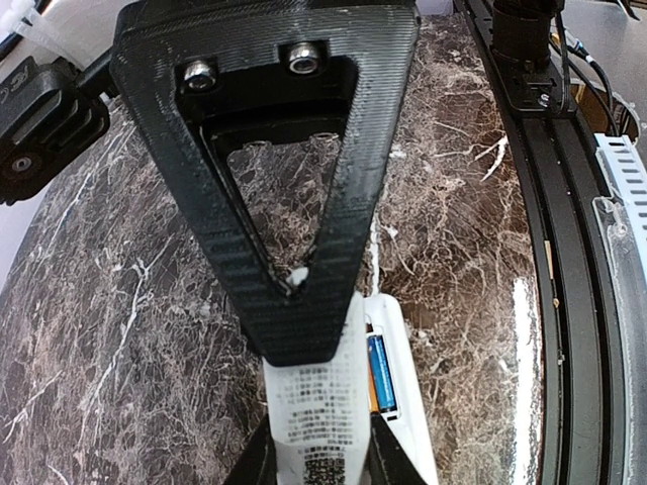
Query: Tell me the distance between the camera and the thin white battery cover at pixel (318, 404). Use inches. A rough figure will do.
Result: Around 3 inches.
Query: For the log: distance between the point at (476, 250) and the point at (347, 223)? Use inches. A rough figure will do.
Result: Just about 7 inches.
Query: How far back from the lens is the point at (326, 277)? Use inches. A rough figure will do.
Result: The depth is 3 inches.
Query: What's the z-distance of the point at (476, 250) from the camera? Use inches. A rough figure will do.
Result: Close to 9 inches.
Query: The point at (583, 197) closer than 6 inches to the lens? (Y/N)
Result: N
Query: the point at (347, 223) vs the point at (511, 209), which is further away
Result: It would be the point at (511, 209).
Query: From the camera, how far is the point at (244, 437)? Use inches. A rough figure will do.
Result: It's roughly 8 inches from the lens.
